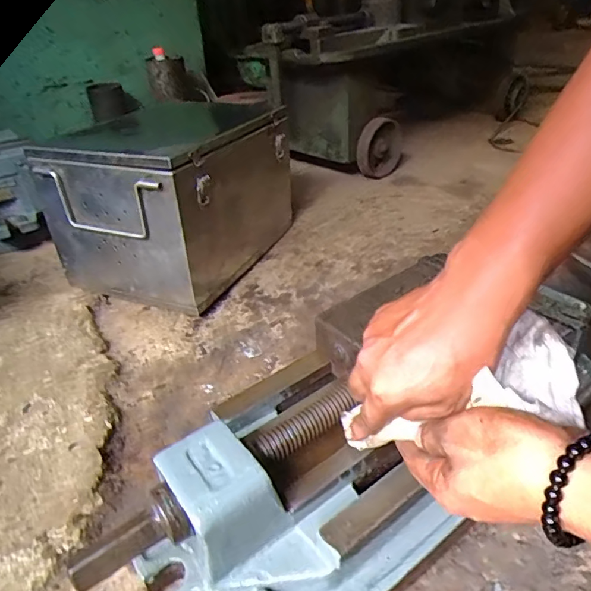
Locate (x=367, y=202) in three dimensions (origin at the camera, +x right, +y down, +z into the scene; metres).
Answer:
(0.155, -0.201, 1.029)

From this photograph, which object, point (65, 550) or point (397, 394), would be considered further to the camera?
point (65, 550)

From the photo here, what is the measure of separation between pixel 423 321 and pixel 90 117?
7.524ft

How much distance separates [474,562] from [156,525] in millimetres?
251

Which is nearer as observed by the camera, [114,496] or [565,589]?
[565,589]

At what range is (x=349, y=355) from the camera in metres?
0.446

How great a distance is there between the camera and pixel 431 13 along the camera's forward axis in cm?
119.7

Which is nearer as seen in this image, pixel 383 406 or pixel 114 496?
pixel 383 406

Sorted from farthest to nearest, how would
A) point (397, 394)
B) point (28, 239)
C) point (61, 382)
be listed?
1. point (28, 239)
2. point (61, 382)
3. point (397, 394)

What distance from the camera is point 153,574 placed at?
366mm

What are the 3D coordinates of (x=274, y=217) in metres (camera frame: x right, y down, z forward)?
(-0.040, -0.152, 0.932)

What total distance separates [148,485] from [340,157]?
852 mm

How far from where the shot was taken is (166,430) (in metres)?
0.529

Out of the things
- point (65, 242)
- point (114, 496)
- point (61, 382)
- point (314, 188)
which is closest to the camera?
point (114, 496)

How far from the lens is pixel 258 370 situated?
1.971ft

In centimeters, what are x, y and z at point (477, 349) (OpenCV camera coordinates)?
(10.8, 3.2, 28.3)

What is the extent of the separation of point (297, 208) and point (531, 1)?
2.899ft

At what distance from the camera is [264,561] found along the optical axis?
34.0 centimetres

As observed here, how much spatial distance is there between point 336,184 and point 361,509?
2.976ft

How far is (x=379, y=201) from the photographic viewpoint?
3.334 ft

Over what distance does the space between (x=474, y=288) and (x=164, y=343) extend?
1.606 ft

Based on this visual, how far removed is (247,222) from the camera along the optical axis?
0.840m

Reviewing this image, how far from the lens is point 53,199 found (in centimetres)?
71.7
